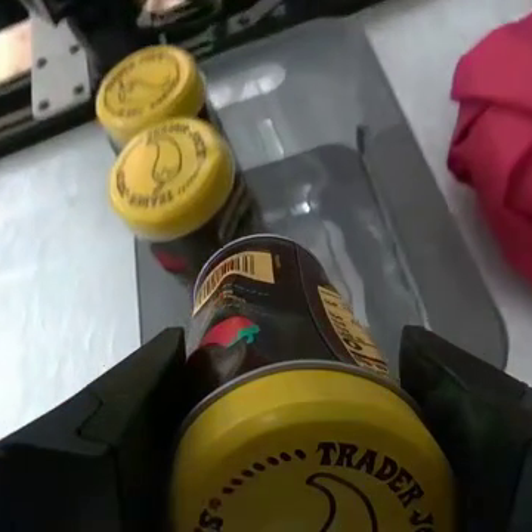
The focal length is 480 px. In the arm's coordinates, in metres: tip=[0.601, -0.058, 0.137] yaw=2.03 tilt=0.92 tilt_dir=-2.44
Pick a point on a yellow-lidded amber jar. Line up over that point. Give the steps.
Yellow-lidded amber jar: pixel (277, 316)
Where the gripper would land: (294, 353)
Gap right in the picture ≈ 0.001 m
Gap up in the picture ≈ 0.000 m
Picture right, in the arm's axes = (cos(yaw), sin(yaw)) = (cos(2.03), sin(2.03)) = (-0.443, 0.896)
Picture up, in the arm's axes = (-sin(yaw), cos(yaw)) = (-0.896, -0.443)
Move = gap right × picture right + gap up × picture up = 0.001 × (-0.443, 0.896) + 0.000 × (-0.896, -0.443) = (0.000, 0.001) m
New position = tip + move = (0.601, -0.058) + (0.000, 0.001) = (0.601, -0.057) m
Distance to move = √(0.000² + 0.001²) = 0.001 m
Already lined up (within 0.02 m)? 0.001 < 0.02, so yes
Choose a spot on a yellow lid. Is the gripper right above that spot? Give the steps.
Yellow lid: pixel (309, 451)
Where the gripper would land: (294, 353)
Gap right in the picture ≈ 0.008 m
Gap up in the picture ≈ -0.026 m
Picture right, in the arm's axes = (cos(yaw), sin(yaw)) = (cos(2.03), sin(2.03)) = (-0.443, 0.896)
Picture up, in the arm's axes = (-sin(yaw), cos(yaw)) = (-0.896, -0.443)
Move = gap right × picture right + gap up × picture up = 0.008 × (-0.443, 0.896) + (-0.026) × (-0.896, -0.443) = (0.020, 0.019) m
New position = tip + move = (0.601, -0.058) + (0.020, 0.019) = (0.621, -0.039) m
Distance to move = √(0.020² + 0.019²) = 0.028 m
Lined up (within 0.02 m)? 0.028 ≥ 0.02, so no
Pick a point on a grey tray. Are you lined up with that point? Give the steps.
Grey tray: pixel (432, 288)
Where the gripper would land: (294, 353)
Gap right in the picture ≈ 0.046 m
Gap up in the picture ≈ 0.078 m
Picture right, in the arm's axes = (cos(yaw), sin(yaw)) = (cos(2.03), sin(2.03)) = (-0.443, 0.896)
Picture up, in the arm's axes = (-sin(yaw), cos(yaw)) = (-0.896, -0.443)
Move = gap right × picture right + gap up × picture up = 0.046 × (-0.443, 0.896) + 0.078 × (-0.896, -0.443) = (-0.090, 0.007) m
New position = tip + move = (0.601, -0.058) + (-0.090, 0.007) = (0.511, -0.051) m
Distance to move = √((-0.090)² + 0.007²) = 0.090 m
Lined up (within 0.02 m)? 0.090 ≥ 0.02, so no
